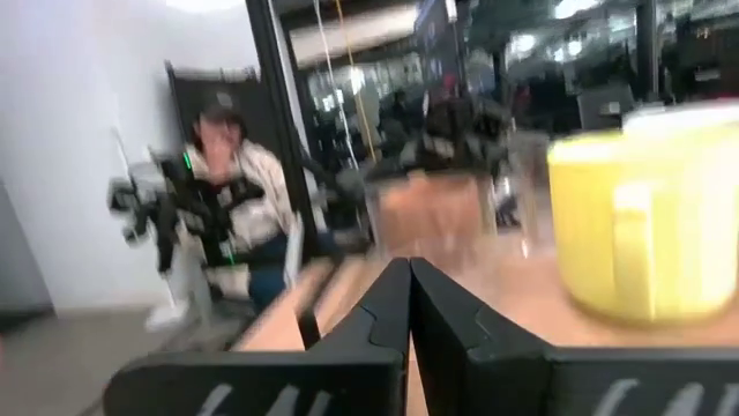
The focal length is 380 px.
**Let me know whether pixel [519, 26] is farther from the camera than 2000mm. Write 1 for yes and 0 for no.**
1

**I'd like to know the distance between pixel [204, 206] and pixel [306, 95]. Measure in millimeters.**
About 3576mm

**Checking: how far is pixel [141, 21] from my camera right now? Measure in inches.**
About 121.5in

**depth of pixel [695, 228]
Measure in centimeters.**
About 17.2cm

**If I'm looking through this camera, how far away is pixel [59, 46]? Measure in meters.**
About 2.698m

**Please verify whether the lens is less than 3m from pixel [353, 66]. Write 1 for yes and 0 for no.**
0

